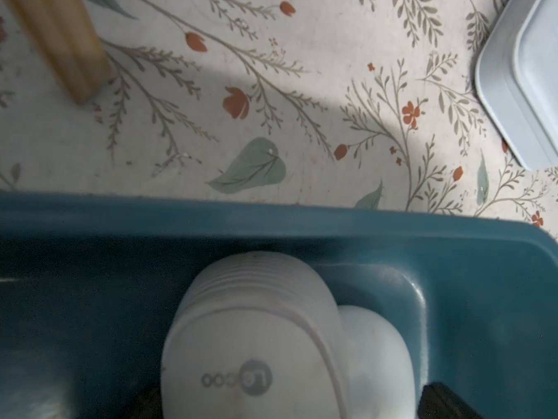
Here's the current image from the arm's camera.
Q: For the floral table cover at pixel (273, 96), give the up-or-down offset from the gripper's boresight in the wrist image. (in millimeters) Roughly is fine. Say it as you would aloud.
A: Up by eighty-five millimetres
Q: What lateral offset do the fingertips have to make up to be aligned with the floral table cover? (in millimeters) Roughly is fine. Say it as you would aloud.
A: Left by seven millimetres
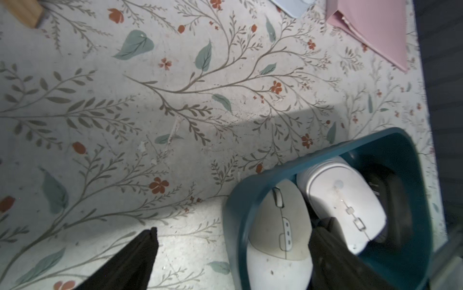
Q: For the teal storage box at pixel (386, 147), give the up-or-down offset from the gripper's boresight in the wrist image. (in millimeters) Roughly is fine. Say it as you would aloud.
A: Up by four millimetres
Q: What lateral offset do the fingertips have to make up to be aligned with the teal storage box? (in millimeters) Roughly is fine. Say it as you would aloud.
A: Right by one hundred seventy-four millimetres
